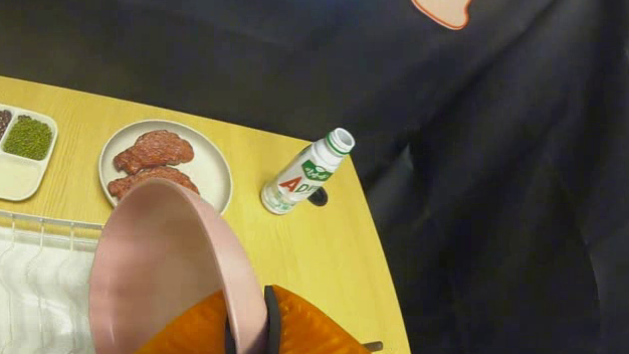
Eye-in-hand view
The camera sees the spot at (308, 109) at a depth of 68cm.
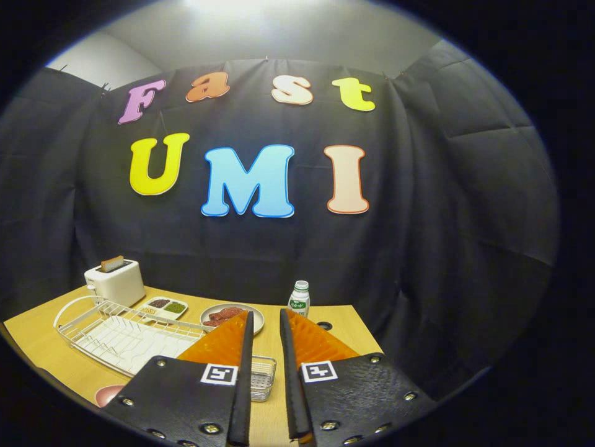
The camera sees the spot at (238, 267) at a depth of 72cm.
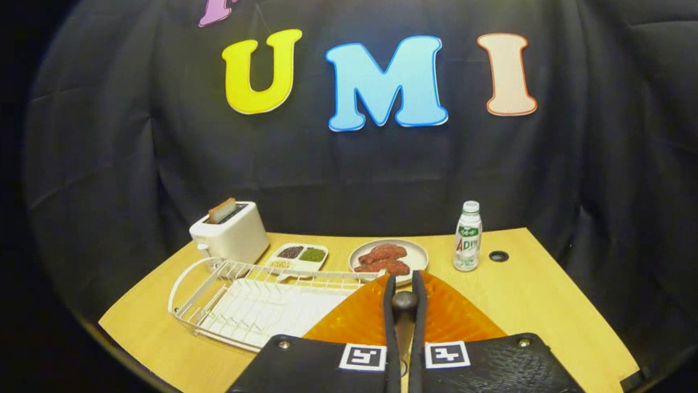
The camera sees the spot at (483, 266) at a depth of 57cm.
